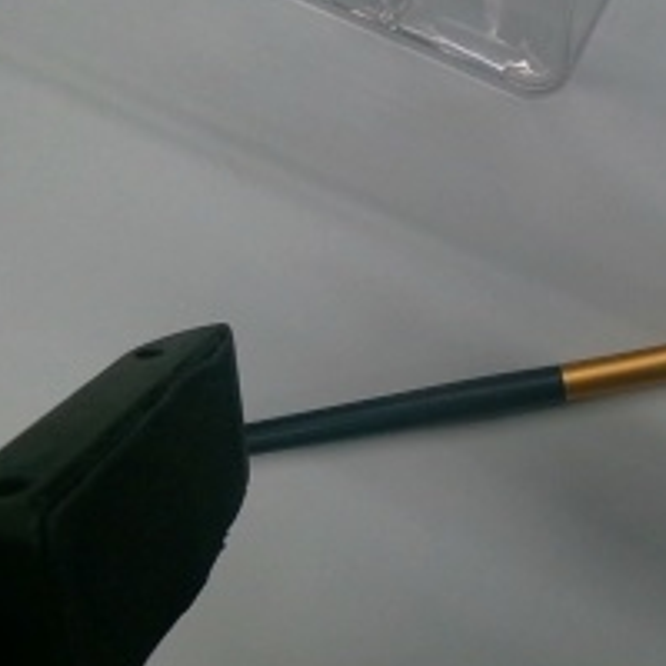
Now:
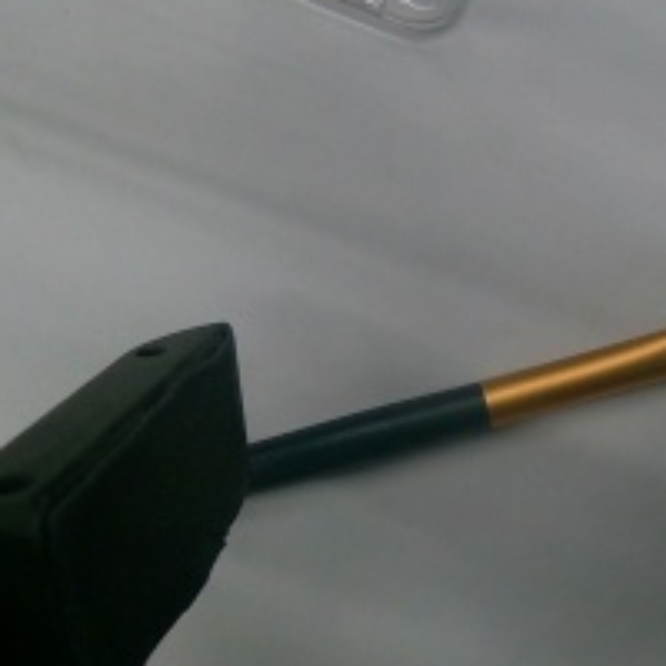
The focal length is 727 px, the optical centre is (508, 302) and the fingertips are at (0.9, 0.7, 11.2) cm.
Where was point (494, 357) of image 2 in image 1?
[558, 347]
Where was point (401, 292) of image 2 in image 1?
[486, 291]
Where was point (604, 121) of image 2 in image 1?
out of view
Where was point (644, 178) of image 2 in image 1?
out of view
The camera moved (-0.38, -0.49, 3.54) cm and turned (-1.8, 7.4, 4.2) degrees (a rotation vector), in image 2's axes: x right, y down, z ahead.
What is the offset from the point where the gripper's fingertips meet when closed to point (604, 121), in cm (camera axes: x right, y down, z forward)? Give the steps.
Same point in image 1: out of view, so can't triangulate
Estimated depth: about 13.1 cm
Right of the camera = (x - centre x) * depth / focal length = (604 - 508) * 13.1 / 727 = 1.7 cm
Down from the camera = (y - centre y) * depth / focal length = (121 - 302) * 13.1 / 727 = -3.3 cm
From the fingertips = (right, down, depth) - fingertips = (1.7, -3.3, 13.1) - (0.9, 0.7, 11.2) = (0.8, -4.0, 1.9) cm
Is that point where the fingertips would close? no
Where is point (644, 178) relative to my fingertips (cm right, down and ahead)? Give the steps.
Same point in image 1: out of view, so can't triangulate
Estimated depth: about 12.9 cm
Right of the camera = (x - centre x) * depth / focal length = (644 - 508) * 12.9 / 727 = 2.4 cm
Down from the camera = (y - centre y) * depth / focal length = (178 - 302) * 12.9 / 727 = -2.2 cm
From the fingertips = (right, down, depth) - fingertips = (2.4, -2.2, 12.9) - (0.9, 0.7, 11.2) = (1.5, -2.9, 1.7) cm
Is that point where the fingertips would close? no
